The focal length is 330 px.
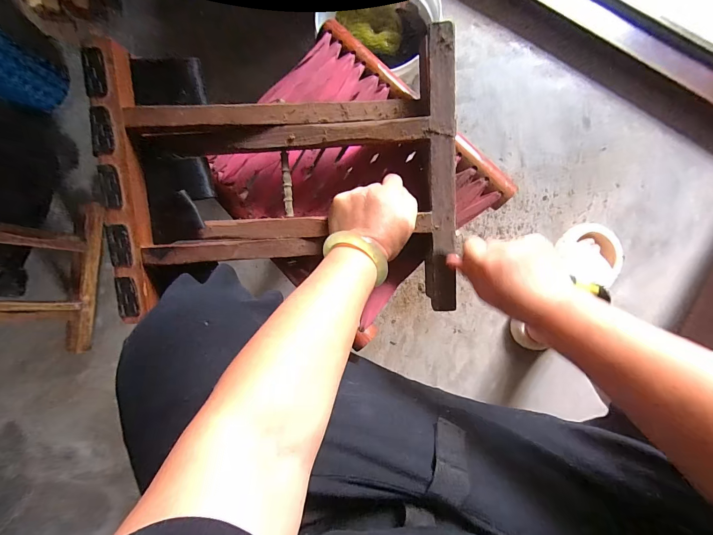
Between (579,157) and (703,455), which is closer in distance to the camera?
(703,455)

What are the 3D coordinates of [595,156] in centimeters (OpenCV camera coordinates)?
(51.4, -23.8, 71.7)

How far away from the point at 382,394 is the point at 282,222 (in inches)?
9.20

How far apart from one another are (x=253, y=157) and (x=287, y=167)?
0.073 m

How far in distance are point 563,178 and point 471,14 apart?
0.432 metres

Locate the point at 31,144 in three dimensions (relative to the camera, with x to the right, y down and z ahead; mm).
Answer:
(-757, -287, 776)

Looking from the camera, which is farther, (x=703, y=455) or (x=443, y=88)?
(x=443, y=88)

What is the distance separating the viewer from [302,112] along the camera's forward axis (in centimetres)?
37.7

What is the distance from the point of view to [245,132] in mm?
380

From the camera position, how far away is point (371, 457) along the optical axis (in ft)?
0.956

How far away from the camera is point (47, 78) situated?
2.583 ft

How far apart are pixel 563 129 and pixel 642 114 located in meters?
0.175

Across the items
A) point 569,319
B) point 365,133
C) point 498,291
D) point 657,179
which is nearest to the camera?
point 569,319

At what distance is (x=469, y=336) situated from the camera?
70.5cm

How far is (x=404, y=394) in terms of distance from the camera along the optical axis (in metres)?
0.418

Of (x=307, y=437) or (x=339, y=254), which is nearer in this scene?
(x=307, y=437)

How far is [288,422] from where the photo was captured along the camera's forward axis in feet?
0.721

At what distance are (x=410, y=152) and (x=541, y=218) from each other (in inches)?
17.63

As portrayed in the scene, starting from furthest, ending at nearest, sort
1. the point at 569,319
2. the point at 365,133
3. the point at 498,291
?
the point at 365,133
the point at 498,291
the point at 569,319

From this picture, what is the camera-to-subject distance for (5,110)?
2.465 feet

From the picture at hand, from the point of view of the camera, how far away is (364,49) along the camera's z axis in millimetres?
445

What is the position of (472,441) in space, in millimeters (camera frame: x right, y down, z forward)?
(122, 182, 349)

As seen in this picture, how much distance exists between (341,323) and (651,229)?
30.15 inches
